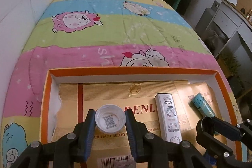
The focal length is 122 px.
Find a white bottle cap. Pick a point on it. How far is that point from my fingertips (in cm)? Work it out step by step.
Where the fingertips would meet: at (110, 113), depth ≈ 13.1 cm
White bottle cap: at (110, 118), depth ≈ 12.4 cm
Forward = object depth − fingertip depth = 12.4 − 13.1 = -0.7 cm
Right of the fingertips ≈ 0.0 cm
Down from the fingertips ≈ 0.4 cm
Straight-line distance = √(forward² + right² + down²) = √((-0.7)² + 0.0² + 0.4²) = 0.8 cm
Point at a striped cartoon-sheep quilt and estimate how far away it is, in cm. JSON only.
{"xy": [112, 32], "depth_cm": 23.7}
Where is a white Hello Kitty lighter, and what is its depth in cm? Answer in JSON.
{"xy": [168, 119], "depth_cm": 13.2}
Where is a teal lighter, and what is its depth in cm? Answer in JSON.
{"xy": [203, 104], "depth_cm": 15.2}
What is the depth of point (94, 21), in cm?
25.5
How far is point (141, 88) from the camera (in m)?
0.168
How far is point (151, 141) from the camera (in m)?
0.072
